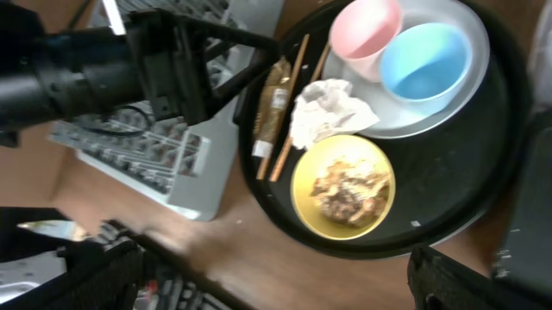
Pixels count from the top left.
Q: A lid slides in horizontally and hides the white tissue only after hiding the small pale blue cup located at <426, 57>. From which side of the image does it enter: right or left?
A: right
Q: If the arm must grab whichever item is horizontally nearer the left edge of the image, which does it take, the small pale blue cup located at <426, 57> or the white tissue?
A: the white tissue
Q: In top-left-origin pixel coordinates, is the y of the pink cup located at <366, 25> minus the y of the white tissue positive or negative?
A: negative
